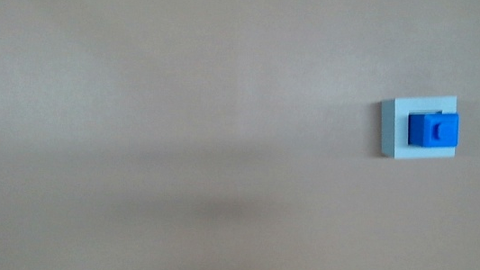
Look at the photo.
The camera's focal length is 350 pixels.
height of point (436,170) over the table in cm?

Its height is 0.0 cm.

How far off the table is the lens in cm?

The camera is at 61.7 cm.

